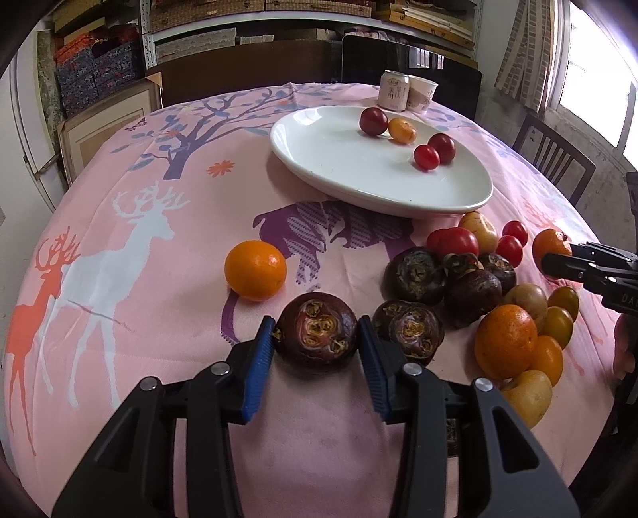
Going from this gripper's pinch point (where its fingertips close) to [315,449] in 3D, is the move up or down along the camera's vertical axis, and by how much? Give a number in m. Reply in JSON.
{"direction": "down", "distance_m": 0.059}

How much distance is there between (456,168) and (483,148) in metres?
0.175

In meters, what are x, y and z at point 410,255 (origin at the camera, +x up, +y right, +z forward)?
(0.005, 0.063, 0.156)

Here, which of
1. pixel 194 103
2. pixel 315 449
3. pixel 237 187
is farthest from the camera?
pixel 194 103

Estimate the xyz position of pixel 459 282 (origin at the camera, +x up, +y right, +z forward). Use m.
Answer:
(-0.012, 0.087, 0.130)

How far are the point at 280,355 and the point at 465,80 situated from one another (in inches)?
68.44

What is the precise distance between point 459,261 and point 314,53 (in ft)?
4.125

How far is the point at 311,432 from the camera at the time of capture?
103 millimetres

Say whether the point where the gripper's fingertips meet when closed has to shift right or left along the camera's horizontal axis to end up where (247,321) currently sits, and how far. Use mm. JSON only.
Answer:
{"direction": "left", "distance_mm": 41}

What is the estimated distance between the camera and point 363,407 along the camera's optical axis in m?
0.113

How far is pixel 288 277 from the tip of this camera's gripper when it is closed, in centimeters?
4.7

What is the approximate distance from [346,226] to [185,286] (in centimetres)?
13.3

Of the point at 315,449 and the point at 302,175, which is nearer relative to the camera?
the point at 315,449

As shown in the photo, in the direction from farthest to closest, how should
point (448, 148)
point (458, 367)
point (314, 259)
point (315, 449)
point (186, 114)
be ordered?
1. point (186, 114)
2. point (448, 148)
3. point (314, 259)
4. point (458, 367)
5. point (315, 449)

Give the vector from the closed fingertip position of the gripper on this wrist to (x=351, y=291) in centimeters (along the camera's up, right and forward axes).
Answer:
(1.6, 2.4, 3.0)

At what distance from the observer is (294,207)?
209mm

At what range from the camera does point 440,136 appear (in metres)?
0.256

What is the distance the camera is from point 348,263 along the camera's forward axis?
17.5 cm

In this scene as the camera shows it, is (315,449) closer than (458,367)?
Yes

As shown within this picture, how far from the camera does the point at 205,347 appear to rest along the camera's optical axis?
12.8 centimetres

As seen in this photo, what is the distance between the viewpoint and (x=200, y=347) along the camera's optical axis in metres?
0.128

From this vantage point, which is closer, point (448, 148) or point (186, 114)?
point (448, 148)

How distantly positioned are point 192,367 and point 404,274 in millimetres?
140

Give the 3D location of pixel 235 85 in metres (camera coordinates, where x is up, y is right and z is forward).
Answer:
(0.835, -0.376, 0.893)

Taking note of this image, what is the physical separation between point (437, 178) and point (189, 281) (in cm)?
27.1

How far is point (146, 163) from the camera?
26.5 cm

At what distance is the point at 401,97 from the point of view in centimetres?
41.8
